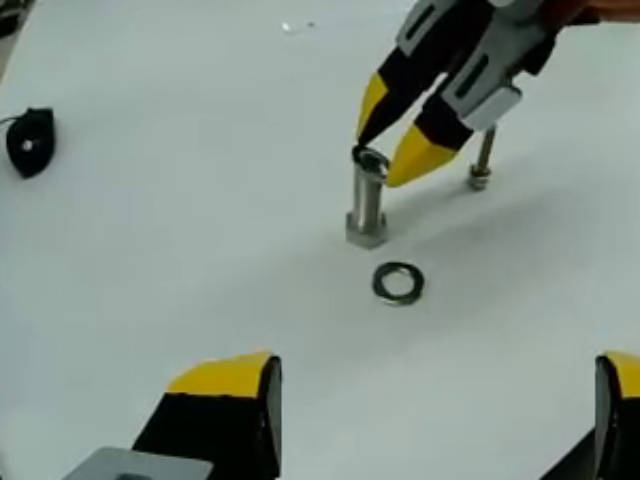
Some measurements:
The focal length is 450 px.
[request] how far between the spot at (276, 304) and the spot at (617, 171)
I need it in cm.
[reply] That's roughly 34.5 cm.
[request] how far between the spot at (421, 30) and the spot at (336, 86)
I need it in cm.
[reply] That's roughly 24.7 cm.
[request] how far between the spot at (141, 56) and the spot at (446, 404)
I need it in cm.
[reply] That's roughly 56.4 cm.
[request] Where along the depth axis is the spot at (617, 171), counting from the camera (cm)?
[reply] That's 37.1 cm.
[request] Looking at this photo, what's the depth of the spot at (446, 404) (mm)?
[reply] 246 mm or so.
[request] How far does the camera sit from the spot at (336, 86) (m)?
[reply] 0.484 m, roughly.
